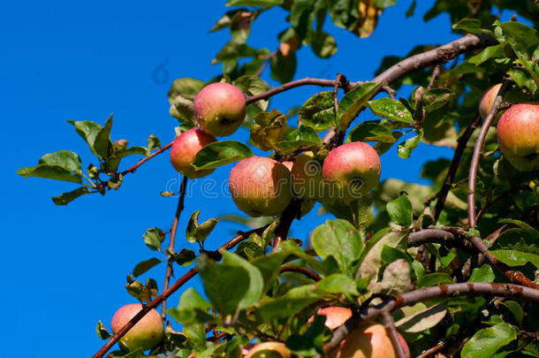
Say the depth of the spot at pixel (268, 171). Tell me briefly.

79.8 centimetres from the camera.

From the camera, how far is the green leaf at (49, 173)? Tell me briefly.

89.8 centimetres.

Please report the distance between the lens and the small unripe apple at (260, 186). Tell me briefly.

It's 79.5 centimetres away.

